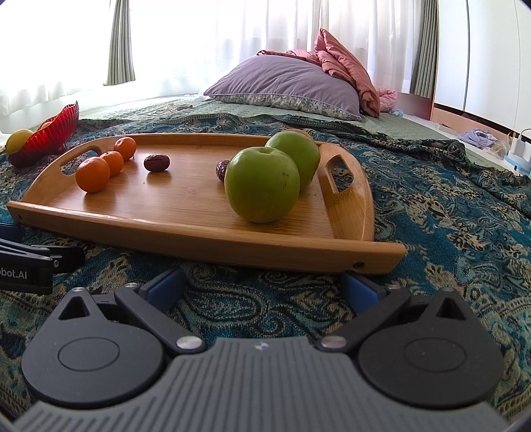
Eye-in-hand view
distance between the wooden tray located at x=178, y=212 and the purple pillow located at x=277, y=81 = 872 mm
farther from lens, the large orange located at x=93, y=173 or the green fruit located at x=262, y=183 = The large orange
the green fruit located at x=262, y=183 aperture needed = 54 mm
